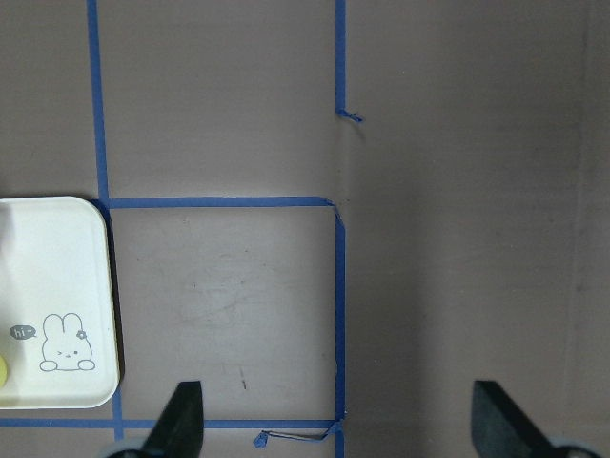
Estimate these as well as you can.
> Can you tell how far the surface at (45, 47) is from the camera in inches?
That's 17.0 inches.
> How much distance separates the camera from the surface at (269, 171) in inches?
I'd say 17.5 inches.
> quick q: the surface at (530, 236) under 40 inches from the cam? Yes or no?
Yes
